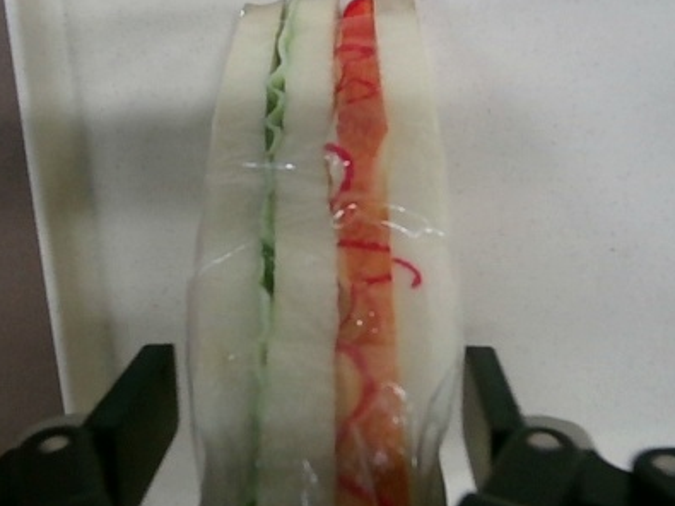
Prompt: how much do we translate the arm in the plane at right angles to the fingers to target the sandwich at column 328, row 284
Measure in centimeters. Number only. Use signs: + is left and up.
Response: [-0.4, 3.3]

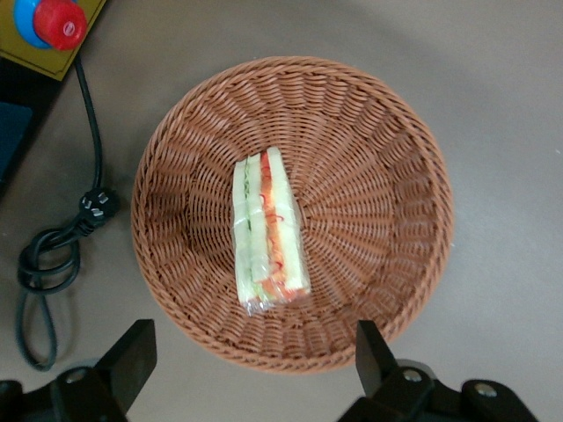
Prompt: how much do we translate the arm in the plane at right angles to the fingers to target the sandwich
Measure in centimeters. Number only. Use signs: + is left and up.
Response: [0.0, 2.2]

